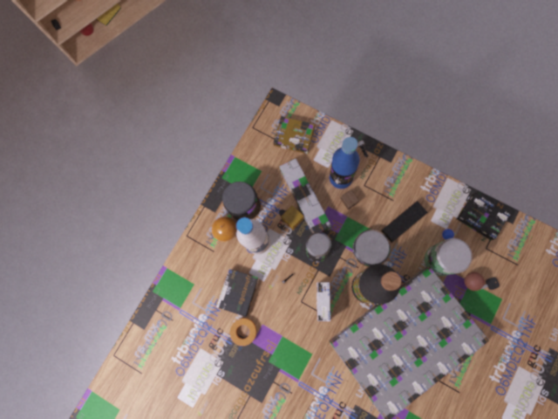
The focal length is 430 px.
The depth of the jar near <241, 201> is 967 millimetres.
The distance separating the can near <371, 248> and the jar near <241, 201> is roughly 321 millimetres.
The range from the camera to point <269, 273> is 1023 millimetres.
The distance from the camera to the ball near <474, 281> is 946 millimetres.
In camera coordinates, the can near <371, 248> has a depth of 984 millimetres.
The camera is separated from point <425, 306> by 923 millimetres.
